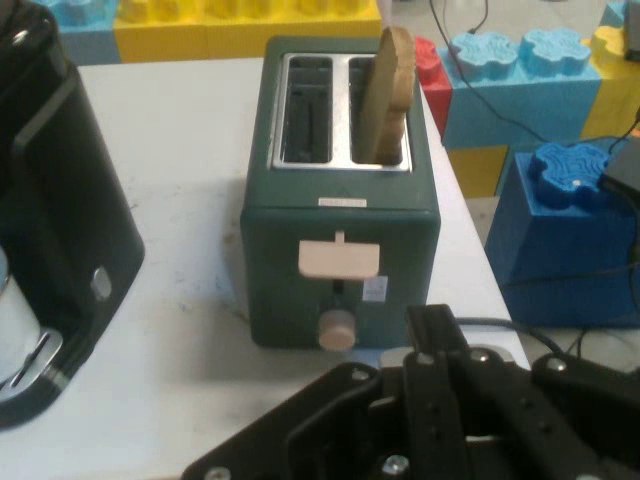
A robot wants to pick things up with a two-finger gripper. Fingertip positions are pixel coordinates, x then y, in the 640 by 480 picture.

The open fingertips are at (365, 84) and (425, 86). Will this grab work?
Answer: Yes

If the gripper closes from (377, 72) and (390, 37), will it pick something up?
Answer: No

